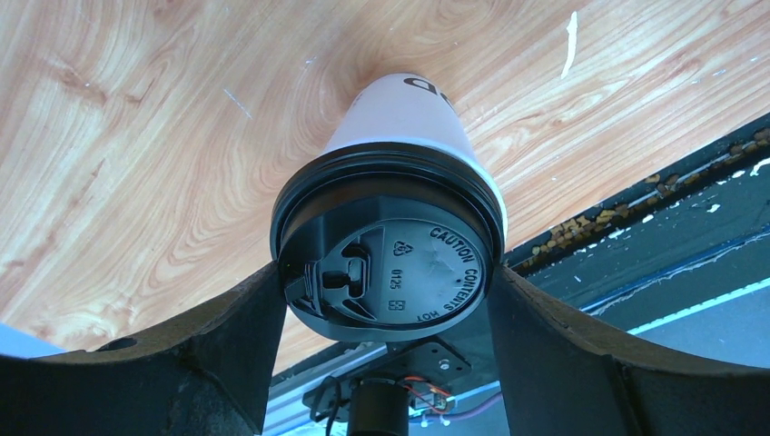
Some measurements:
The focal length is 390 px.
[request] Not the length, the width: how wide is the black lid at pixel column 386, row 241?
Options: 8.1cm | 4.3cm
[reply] 8.1cm
